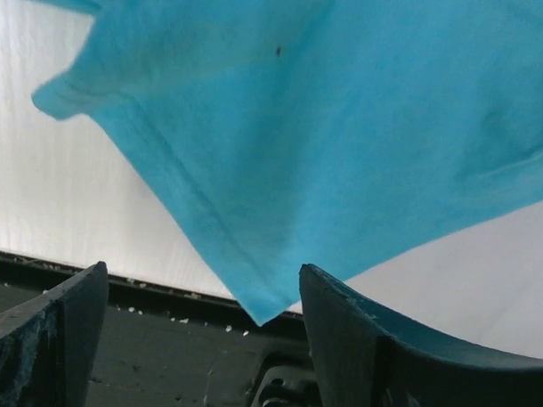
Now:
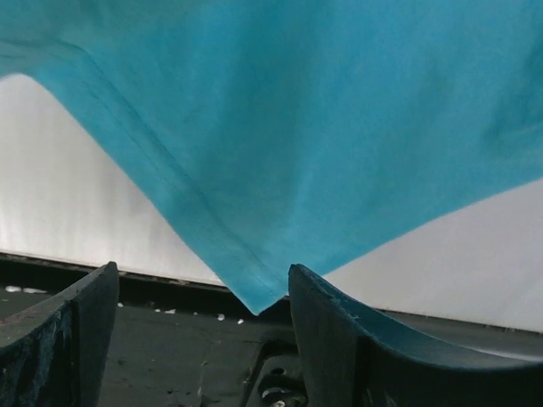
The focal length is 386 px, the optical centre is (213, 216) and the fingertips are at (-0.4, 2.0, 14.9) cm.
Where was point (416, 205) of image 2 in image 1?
[400, 234]
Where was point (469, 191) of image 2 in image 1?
[445, 223]
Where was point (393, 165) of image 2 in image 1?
[379, 199]
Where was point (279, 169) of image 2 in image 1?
[283, 198]
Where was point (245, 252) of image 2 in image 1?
[253, 268]
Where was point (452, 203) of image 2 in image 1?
[431, 233]
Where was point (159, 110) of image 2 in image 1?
[189, 147]
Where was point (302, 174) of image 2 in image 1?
[303, 203]
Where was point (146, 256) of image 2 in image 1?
[164, 269]
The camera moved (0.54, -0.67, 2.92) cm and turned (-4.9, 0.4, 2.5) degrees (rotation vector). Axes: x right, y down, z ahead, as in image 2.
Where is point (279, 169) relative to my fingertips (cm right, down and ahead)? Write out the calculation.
Match in image 1: (283, 198)
Lens distortion: small
Corrected for the turn = (283, 198) rotated by (4.9, -0.4, -2.5) degrees = (279, 162)
Disparity in y = 162 - 169 = -7 px, too small to triangulate
Depth by eye ≈ 14.8 cm
Right of the camera = (x - centre x) · depth / focal length = (279 - 213) · 14.8 / 386 = 2.5 cm
Down from the camera = (y - centre y) · depth / focal length = (169 - 216) · 14.8 / 386 = -1.8 cm
Offset = (right, down, depth) - fingertips = (2.5, -1.8, 14.8) - (-0.4, 2.0, 14.9) = (2.9, -3.8, -0.1) cm
If I closed now, would that point be between the fingertips? no
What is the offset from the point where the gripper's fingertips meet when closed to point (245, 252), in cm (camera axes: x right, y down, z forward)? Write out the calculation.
Match in image 1: (253, 268)
Lens distortion: small
Corrected for the turn = (253, 268) rotated by (4.9, -0.4, -2.5) degrees = (251, 233)
Disparity in y = 233 - 252 = -19 px
Pixels from centre = 233 - 216 = 17 px
Depth = (focal length · move down - pixels from centre · move ahead) / disparity = (386 · (-0.67) - 17 · 2.92) / (-19) = (-258.62 - 49.64) / (-19) = -308.26 / (-19) = 16.2 cm
Right of the camera = (x - centre x) · depth / focal length = (245 - 213) · 16.2 / 386 = 1.3 cm
Down from the camera = (y - centre y) · depth / focal length = (252 - 216) · 16.2 / 386 = 1.5 cm
Offset = (right, down, depth) - fingertips = (1.3, 1.5, 16.2) - (-0.4, 2.0, 14.9) = (1.7, -0.5, 1.3) cm
If I closed now, would that point be between the fingertips? maybe
